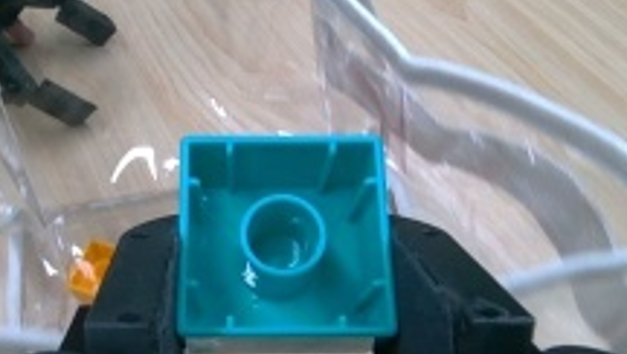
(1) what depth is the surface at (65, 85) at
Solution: 0.447 m
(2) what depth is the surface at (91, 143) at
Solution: 0.417 m
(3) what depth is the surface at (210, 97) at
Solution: 0.449 m
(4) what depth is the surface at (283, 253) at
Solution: 0.102 m
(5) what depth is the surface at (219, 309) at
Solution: 0.094 m
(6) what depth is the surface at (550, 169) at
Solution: 0.223 m
